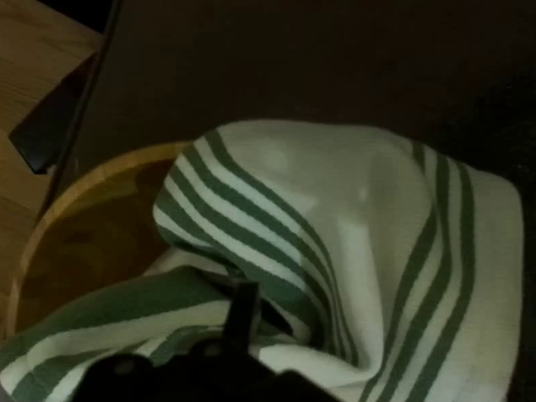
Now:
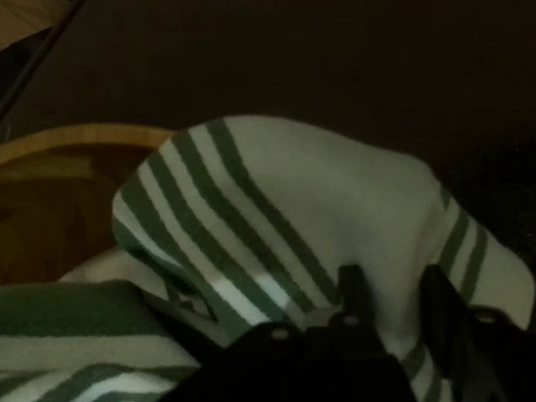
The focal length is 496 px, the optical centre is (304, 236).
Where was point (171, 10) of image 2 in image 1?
[181, 29]
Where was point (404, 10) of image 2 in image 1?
out of view
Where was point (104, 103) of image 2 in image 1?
[144, 123]
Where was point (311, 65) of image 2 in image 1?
[309, 50]
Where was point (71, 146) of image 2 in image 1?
[122, 176]
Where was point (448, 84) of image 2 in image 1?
[436, 39]
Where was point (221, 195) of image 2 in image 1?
[234, 195]
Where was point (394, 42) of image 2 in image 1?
[379, 11]
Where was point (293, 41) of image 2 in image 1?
[289, 32]
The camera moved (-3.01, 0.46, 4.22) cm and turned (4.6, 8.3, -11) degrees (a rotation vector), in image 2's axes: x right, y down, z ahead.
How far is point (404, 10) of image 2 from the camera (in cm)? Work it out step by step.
In image 1: out of view, so can't triangulate
Depth ≈ 31.7 cm
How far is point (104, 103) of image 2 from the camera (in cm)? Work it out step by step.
In image 1: (144, 123)
Lens distortion: small
Without the rotation = (144, 123) rotated by (-4.6, -8.3, 11) degrees = (87, 123)
Shift in y = 123 − 103 = 20 px
Pixels from centre = 123 − 236 = -113 px
Depth = (focal length × move down − pixels from centre × move ahead) / shift = (496 × 0.46 − (-113) × 4.22) / 20 = (228.16 − (-476.86)) / 20 = 705.02 / 20 = 35.3 cm
